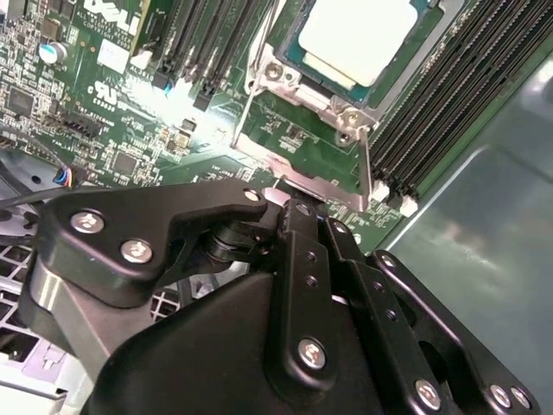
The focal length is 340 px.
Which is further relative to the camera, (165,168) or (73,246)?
(165,168)

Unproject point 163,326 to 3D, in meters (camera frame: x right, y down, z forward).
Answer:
(-0.021, 0.023, 0.065)

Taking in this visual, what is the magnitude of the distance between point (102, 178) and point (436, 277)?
0.641 feet

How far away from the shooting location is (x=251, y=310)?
0.256 ft

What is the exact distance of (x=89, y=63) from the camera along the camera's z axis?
0.556 feet

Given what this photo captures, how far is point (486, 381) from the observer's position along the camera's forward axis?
0.085m

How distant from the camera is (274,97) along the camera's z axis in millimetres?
179

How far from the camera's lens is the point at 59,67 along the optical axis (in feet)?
0.559

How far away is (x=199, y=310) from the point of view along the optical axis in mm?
72

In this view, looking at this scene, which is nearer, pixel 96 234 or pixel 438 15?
pixel 96 234

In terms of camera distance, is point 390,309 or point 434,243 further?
point 434,243

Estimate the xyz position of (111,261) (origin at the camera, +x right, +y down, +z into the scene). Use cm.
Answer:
(-3.2, 1.1, 6.7)

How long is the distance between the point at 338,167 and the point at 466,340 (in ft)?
0.394

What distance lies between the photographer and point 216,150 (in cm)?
19.4

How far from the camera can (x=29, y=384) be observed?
0.172 meters

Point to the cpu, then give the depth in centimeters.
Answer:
(360, 33), 15.6 centimeters

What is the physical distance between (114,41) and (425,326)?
18.1 centimetres

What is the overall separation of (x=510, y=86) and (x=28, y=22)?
9.49 inches
